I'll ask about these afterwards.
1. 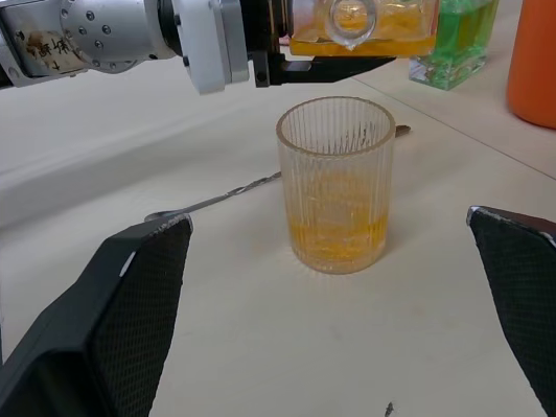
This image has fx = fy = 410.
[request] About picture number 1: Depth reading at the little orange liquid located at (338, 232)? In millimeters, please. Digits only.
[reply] 241
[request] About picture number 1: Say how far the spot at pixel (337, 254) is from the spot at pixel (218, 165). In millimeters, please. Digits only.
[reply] 160
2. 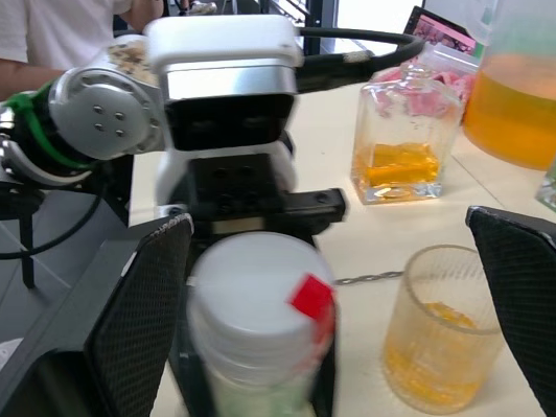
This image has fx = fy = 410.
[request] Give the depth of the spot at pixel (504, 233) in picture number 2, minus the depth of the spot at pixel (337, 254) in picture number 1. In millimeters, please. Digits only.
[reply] -169
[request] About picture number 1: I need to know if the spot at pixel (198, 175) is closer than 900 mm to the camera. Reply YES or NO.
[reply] YES
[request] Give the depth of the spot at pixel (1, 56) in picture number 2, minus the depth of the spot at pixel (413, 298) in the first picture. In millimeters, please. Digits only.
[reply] 558
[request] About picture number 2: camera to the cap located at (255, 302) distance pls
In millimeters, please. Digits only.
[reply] 99
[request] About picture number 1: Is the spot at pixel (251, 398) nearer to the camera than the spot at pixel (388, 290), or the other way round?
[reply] spot at pixel (251, 398)
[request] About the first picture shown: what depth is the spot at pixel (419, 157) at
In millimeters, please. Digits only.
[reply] 352
